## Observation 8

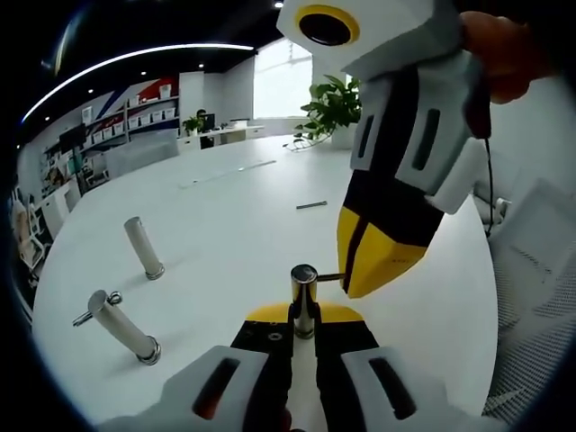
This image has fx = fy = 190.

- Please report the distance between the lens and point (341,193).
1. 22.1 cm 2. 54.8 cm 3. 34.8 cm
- 3
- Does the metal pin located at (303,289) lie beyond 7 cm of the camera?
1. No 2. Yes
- 2
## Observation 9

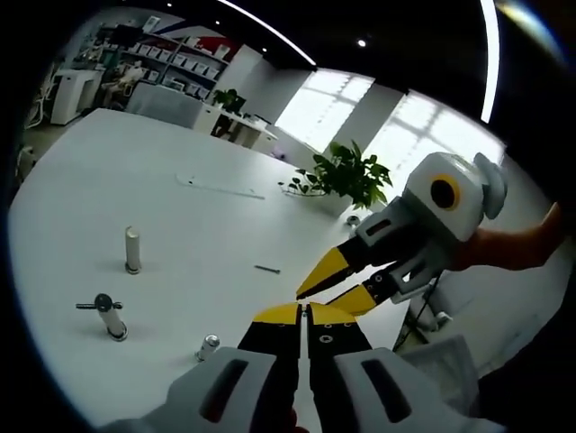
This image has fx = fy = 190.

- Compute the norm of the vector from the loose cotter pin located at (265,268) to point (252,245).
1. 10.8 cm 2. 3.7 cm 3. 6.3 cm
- 3
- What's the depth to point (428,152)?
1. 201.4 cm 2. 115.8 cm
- 1
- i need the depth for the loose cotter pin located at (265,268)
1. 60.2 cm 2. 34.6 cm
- 2
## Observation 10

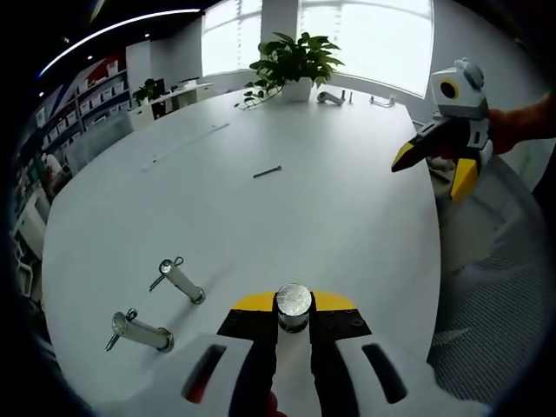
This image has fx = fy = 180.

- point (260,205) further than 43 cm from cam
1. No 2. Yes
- 1
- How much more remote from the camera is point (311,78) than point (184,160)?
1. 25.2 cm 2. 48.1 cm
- 1
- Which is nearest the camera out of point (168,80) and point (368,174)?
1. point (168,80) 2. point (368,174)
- 2
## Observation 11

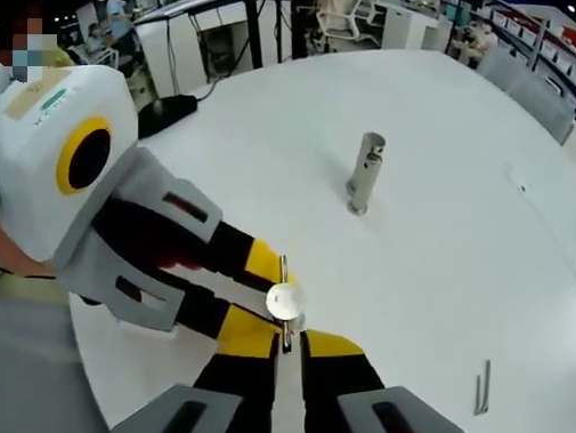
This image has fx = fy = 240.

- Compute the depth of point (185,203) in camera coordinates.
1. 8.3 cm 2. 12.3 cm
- 2
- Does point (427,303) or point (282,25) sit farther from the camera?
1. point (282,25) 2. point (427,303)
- 1
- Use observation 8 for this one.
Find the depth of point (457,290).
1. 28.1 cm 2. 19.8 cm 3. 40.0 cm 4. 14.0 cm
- 4
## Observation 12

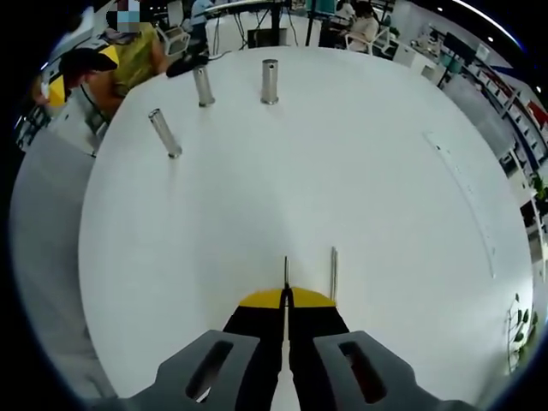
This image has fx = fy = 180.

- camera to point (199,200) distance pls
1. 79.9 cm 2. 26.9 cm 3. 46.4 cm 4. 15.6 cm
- 4
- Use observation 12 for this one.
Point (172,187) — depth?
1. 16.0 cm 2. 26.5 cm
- 1
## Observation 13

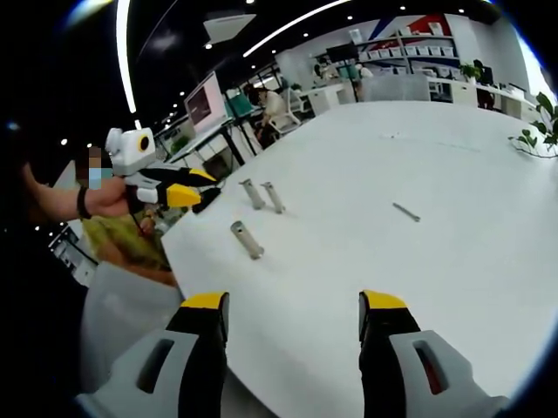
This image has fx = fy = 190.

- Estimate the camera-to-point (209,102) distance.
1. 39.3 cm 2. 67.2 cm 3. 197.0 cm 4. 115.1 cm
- 2
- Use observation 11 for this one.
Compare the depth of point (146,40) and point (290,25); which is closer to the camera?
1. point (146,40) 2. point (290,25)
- 1
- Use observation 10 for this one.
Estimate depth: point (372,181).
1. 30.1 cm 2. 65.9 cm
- 1
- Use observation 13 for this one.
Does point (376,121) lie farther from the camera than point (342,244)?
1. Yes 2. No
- 1
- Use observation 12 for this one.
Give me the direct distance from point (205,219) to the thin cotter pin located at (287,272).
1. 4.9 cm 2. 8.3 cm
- 2
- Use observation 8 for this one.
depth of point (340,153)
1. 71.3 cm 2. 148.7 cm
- 1
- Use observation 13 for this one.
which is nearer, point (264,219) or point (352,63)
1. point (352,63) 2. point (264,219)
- 2
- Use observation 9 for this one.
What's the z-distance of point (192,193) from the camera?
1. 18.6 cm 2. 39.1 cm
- 2
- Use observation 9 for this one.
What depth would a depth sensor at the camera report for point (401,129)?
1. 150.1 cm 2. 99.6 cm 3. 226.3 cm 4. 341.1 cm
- 3
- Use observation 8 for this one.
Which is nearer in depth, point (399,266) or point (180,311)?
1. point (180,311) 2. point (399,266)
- 2
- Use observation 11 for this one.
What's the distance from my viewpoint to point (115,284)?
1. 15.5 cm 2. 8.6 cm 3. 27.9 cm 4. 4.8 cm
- 2
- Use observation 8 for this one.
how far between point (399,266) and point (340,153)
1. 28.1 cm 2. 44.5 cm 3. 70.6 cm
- 3
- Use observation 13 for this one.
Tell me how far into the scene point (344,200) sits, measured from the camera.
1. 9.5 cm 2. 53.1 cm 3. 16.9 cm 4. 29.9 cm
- 4
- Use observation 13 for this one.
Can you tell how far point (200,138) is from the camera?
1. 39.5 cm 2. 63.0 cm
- 2
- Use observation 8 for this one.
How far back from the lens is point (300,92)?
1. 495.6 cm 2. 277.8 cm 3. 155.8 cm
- 2
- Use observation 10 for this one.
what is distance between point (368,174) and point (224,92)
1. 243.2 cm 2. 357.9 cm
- 2
